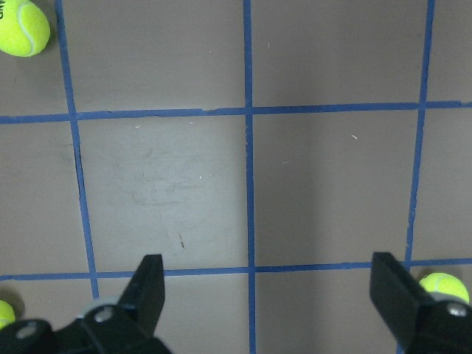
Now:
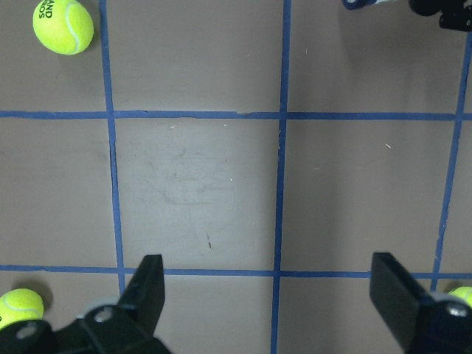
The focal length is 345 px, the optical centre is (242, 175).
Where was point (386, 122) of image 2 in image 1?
[352, 114]
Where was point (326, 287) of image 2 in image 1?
[301, 280]
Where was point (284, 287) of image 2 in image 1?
[259, 283]
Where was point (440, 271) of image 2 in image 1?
[412, 258]
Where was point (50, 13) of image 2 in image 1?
[1, 14]
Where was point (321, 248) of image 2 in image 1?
[294, 242]
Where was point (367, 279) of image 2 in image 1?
[343, 270]
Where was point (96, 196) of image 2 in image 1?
[63, 201]
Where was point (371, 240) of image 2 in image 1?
[343, 232]
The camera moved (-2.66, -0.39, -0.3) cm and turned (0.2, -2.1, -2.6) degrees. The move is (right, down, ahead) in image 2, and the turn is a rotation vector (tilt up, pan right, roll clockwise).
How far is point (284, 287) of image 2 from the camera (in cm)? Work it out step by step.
Same point in image 1: (259, 283)
Lens distortion: small
Without the rotation = (259, 283) rotated by (-0.2, 2.1, 2.6) degrees = (267, 286)
Parallax in x = 267 - 284 = -17 px
Pixels from centre = 267 - 242 = 25 px
Depth = (focal length * move right - pixels from centre * move ahead) / parallax = (345 * (-2.66) - 25 * (-0.3)) / (-17) = (-917.7 - (-7.5)) / (-17) = -910.2 / (-17) = 53.5 cm
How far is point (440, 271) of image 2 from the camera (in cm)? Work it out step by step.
Same point in image 1: (412, 258)
Lens distortion: small
Without the rotation = (412, 258) rotated by (-0.2, 2.1, 2.6) degrees = (424, 269)
Parallax in x = 424 - 440 = -16 px
Pixels from centre = 424 - 242 = 182 px
Depth = (focal length * move right - pixels from centre * move ahead) / parallax = (345 * (-2.66) - 182 * (-0.3)) / (-16) = (-917.7 - (-54.6)) / (-16) = -863.1 / (-16) = 53.9 cm
